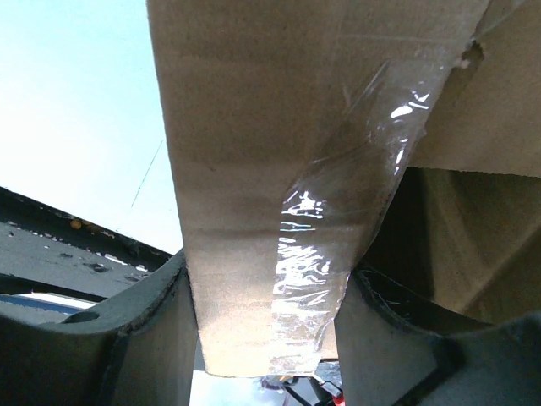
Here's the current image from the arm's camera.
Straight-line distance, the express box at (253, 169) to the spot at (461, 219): 0.092 meters.
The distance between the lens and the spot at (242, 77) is 0.065 meters.
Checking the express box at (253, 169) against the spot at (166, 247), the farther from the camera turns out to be the spot at (166, 247).
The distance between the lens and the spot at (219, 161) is 0.078 meters.
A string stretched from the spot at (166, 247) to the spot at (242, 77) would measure 0.235 meters.
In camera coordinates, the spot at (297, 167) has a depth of 0.080 meters.
